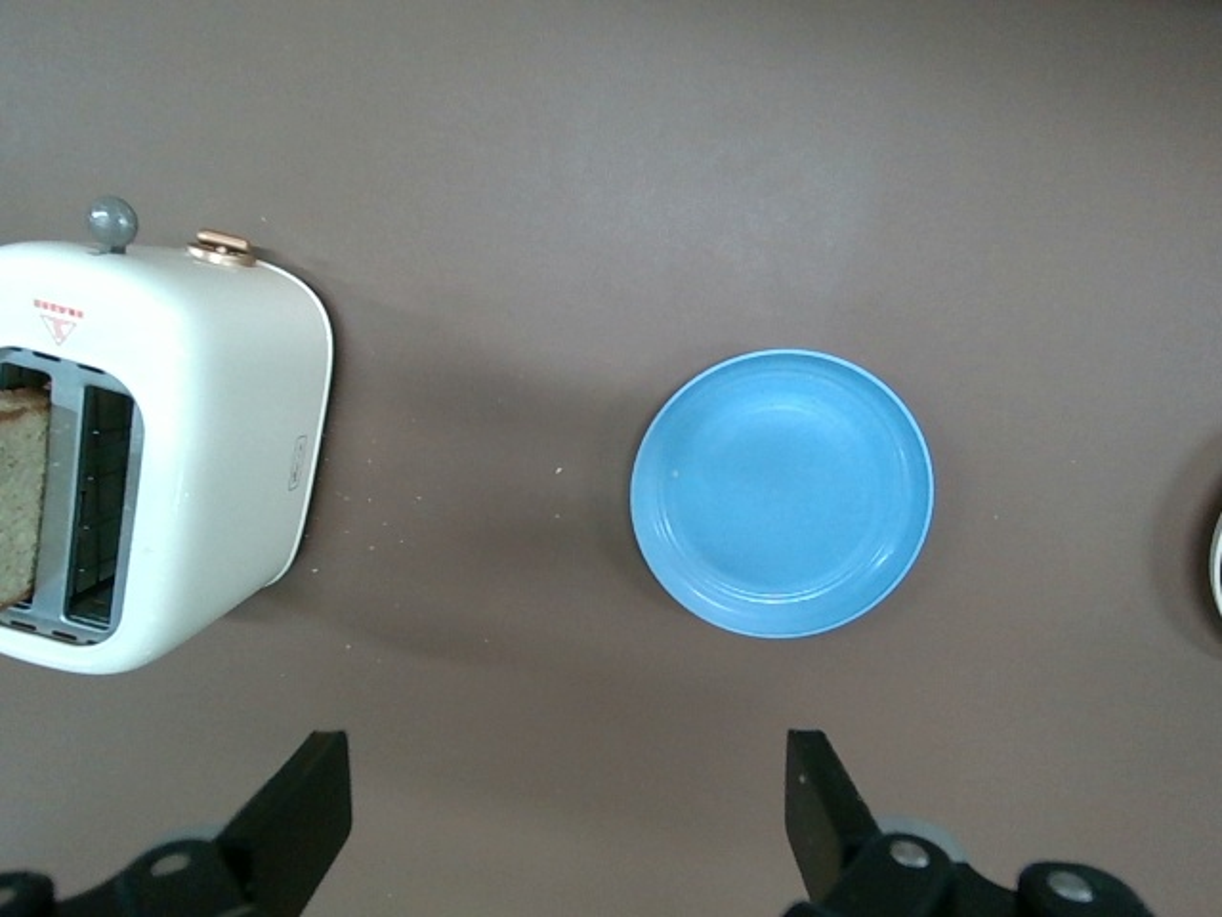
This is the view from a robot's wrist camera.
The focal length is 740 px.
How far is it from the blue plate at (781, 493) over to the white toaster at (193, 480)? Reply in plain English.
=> Estimated: 35.5 cm.
